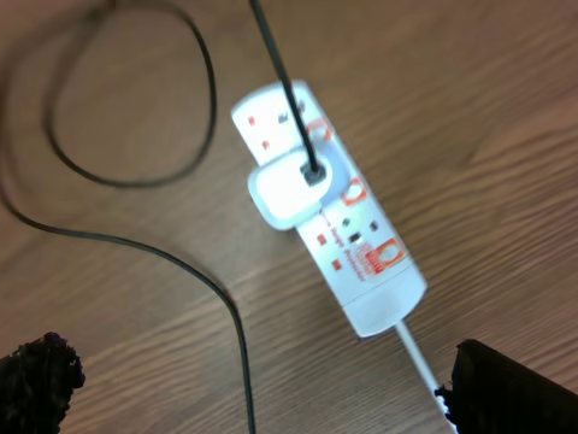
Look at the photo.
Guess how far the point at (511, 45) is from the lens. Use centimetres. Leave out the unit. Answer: 34.2
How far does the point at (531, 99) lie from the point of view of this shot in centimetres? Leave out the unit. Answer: 33.8
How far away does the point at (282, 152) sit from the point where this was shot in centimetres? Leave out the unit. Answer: 31.2
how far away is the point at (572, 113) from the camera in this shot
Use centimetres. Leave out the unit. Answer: 33.6
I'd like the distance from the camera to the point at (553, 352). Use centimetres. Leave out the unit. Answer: 32.3
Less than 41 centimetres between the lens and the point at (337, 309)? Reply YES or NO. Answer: YES
